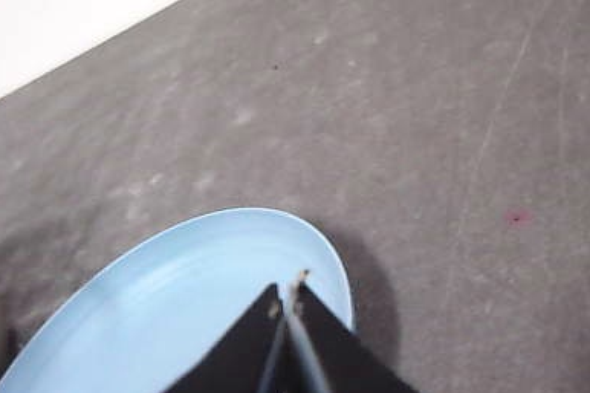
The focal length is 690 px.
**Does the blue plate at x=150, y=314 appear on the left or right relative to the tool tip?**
left

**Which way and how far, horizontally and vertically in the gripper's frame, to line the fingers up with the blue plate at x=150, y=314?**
Left 7.1 cm / down 12.9 cm.

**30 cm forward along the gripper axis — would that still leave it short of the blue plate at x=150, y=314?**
Nope.

